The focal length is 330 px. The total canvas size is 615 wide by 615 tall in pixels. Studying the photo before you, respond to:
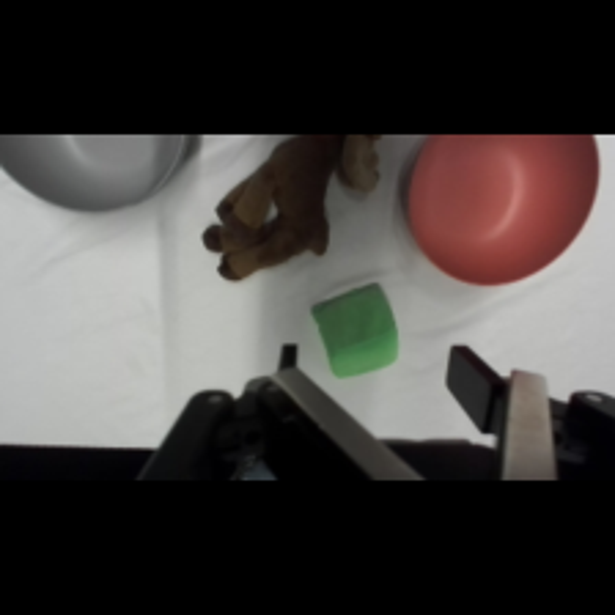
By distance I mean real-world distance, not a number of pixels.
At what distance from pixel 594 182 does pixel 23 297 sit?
1.955ft

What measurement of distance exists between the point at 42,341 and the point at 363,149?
0.41m

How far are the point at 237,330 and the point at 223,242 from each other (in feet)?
0.35

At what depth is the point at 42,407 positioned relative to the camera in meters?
0.41

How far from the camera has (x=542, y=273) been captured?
15.37 inches

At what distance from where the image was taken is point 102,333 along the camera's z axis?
38.7cm

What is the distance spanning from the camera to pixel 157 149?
1.093 ft

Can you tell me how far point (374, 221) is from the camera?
1.194 ft

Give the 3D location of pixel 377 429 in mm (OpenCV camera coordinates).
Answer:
(92, 158, 443)

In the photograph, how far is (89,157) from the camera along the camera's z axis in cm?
33.3

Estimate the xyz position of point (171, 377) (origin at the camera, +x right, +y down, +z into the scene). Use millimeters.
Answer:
(-168, 81, 407)

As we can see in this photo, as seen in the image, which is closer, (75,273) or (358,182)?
(358,182)

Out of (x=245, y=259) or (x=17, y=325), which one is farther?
(x=17, y=325)

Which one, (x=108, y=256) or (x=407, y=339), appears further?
(x=407, y=339)

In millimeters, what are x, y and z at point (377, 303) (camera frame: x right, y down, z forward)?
(77, -9, 372)

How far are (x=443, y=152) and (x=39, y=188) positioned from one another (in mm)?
384

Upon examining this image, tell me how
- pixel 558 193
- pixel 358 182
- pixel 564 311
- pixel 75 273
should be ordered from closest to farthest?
pixel 358 182 < pixel 558 193 < pixel 75 273 < pixel 564 311

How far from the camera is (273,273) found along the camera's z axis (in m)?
0.38

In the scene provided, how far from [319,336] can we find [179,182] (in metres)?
0.23

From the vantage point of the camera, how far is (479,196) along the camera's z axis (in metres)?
0.36

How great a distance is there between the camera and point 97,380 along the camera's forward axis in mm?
404

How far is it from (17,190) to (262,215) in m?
0.26

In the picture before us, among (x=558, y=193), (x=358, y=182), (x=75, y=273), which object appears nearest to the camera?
(x=358, y=182)
